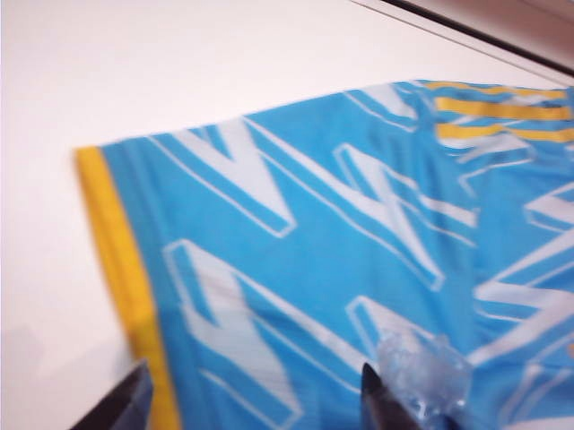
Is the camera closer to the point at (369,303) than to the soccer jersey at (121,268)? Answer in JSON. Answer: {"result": false}
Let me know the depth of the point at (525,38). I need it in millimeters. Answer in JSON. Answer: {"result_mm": 396}
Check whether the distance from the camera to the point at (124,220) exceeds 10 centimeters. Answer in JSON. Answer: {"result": true}
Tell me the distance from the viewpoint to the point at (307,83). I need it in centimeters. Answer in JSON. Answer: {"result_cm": 27.3}
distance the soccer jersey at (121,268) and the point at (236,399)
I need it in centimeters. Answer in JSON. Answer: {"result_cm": 7.7}
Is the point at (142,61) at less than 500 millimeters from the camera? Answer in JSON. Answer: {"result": true}
